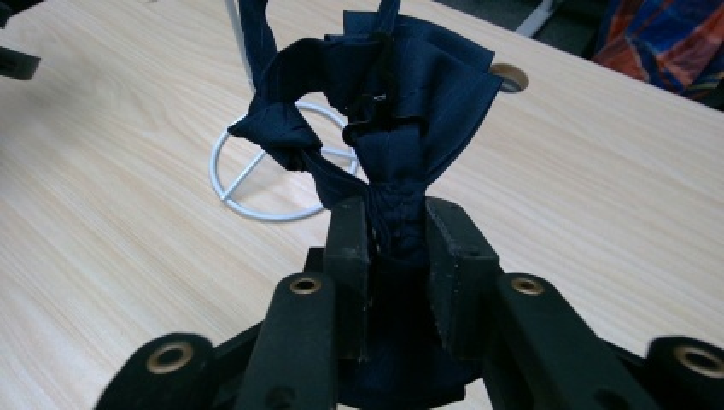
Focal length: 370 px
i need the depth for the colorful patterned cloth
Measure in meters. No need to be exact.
~0.68 metres
